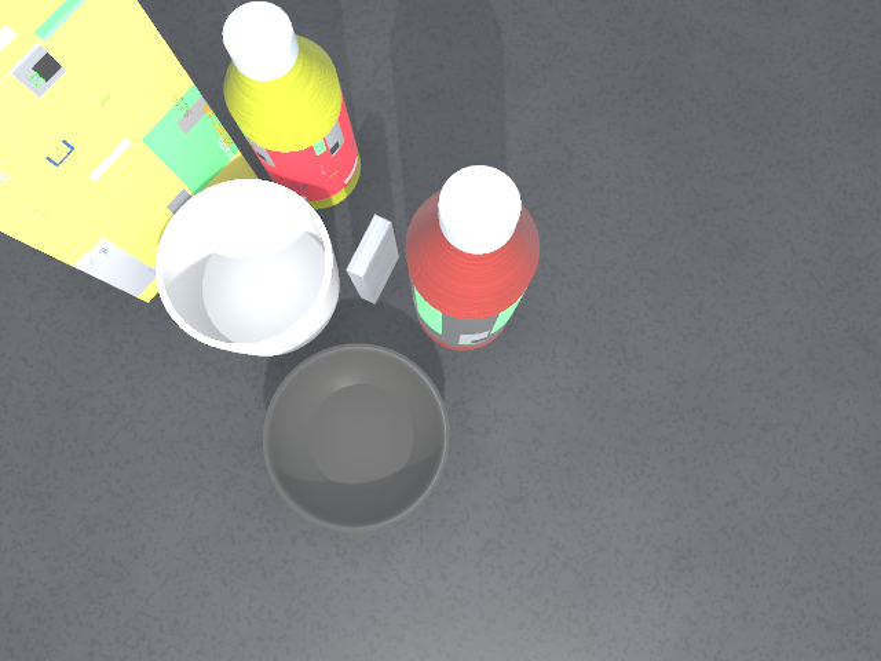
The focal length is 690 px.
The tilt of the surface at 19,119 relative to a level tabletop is 90 degrees.
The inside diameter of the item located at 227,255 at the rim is 88 mm.
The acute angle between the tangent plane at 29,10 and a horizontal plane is 0 degrees.
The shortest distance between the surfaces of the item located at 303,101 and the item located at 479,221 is 70 mm.
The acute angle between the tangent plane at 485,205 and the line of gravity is 90 degrees.
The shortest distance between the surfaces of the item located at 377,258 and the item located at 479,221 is 19 mm.
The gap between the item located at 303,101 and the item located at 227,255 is 7 mm.
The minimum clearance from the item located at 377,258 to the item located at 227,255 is 10 mm.
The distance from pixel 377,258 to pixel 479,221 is 130 mm.
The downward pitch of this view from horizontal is 81 degrees.
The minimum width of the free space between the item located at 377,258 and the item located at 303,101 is 43 mm.
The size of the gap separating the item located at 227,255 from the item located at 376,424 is 11 mm.
